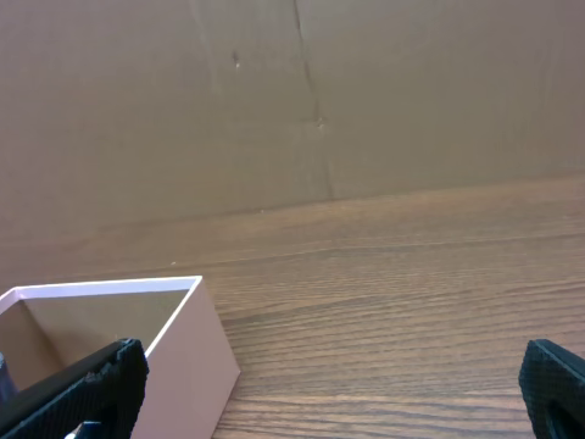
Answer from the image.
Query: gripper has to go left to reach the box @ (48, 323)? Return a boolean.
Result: True
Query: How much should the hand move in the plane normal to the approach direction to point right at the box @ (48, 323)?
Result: 25.1cm to the left, 16.0cm down
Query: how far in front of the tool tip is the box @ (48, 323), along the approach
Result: Around 20.5cm
